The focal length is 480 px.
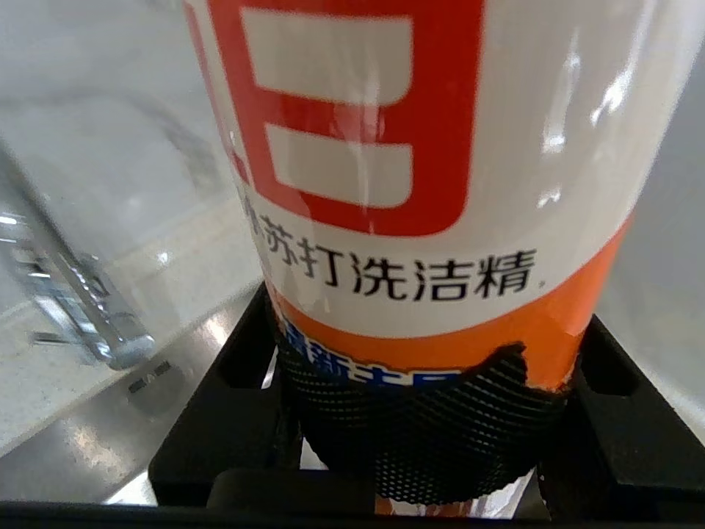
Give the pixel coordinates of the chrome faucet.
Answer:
(45, 250)

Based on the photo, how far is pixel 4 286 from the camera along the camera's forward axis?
48.7 cm

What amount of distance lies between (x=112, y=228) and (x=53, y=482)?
0.271 meters

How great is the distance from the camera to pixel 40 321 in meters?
0.534

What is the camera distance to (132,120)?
1.571ft

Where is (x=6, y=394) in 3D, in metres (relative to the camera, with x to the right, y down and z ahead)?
(-0.368, 0.138, 0.518)

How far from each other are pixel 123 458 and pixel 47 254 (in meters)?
0.248

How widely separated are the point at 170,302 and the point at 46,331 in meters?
0.132

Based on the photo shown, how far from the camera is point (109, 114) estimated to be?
1.512 ft

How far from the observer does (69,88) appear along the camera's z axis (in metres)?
0.424

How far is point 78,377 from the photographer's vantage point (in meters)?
0.533

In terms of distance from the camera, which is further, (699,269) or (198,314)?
(198,314)

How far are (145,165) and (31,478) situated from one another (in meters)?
0.333

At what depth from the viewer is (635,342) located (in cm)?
49.8

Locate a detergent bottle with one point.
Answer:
(427, 184)

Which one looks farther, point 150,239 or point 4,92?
point 150,239

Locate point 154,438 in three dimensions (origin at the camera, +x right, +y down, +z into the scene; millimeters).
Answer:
(-236, 209, 577)

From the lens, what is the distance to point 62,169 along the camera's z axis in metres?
0.453
